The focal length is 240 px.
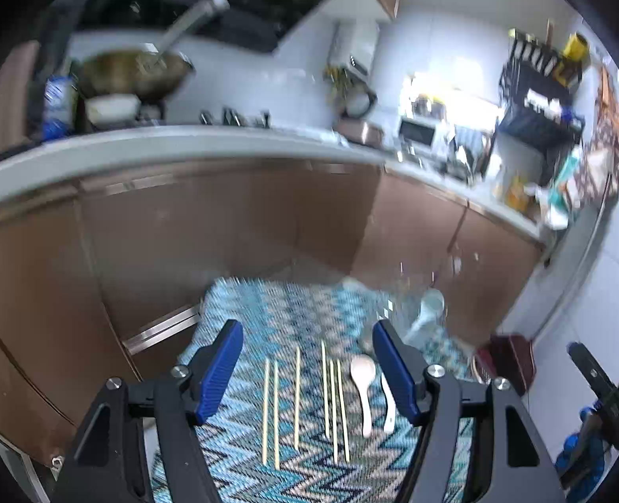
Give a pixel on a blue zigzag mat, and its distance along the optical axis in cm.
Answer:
[273,309], 50.7 cm

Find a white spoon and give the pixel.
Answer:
(390, 404)

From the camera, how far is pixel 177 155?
1.063ft

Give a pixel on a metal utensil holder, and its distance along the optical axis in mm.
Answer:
(427, 313), 411 mm

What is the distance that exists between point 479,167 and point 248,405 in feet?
5.456

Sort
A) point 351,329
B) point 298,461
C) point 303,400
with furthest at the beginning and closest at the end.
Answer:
point 351,329
point 303,400
point 298,461

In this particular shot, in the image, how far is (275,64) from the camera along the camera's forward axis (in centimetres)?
94.3

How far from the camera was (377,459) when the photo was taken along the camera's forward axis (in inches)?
9.75

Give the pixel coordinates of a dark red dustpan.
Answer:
(506, 360)

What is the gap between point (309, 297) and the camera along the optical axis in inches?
22.15

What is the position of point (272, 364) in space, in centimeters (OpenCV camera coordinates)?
(-6.4, 19.5, 38.5)

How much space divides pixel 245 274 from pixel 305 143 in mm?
368

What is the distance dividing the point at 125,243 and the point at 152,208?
74 mm

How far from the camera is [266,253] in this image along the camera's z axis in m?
0.654

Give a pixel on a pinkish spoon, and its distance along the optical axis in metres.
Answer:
[362, 372], 0.383 metres

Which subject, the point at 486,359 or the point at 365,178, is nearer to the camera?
the point at 486,359

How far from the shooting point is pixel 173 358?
480 millimetres

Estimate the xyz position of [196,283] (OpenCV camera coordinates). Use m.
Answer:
(-0.247, 0.069, 0.487)

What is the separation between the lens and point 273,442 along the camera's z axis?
259 millimetres

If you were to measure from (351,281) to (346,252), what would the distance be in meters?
0.282

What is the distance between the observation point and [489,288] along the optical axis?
927 mm

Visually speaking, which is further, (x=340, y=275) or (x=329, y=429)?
(x=340, y=275)
